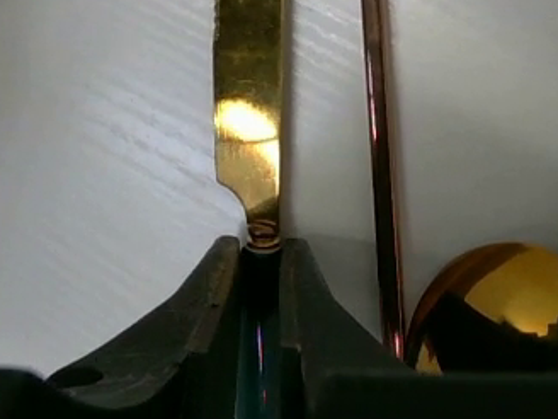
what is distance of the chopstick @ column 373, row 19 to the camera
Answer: roughly 12.7 cm
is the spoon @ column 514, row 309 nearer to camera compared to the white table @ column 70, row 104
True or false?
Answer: true
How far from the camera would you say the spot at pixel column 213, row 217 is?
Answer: roughly 15.6 cm
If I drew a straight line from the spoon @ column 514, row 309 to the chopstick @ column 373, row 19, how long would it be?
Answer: roughly 6.1 cm
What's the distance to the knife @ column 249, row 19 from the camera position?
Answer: roughly 13.3 cm
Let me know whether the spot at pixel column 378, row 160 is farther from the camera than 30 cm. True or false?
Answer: false
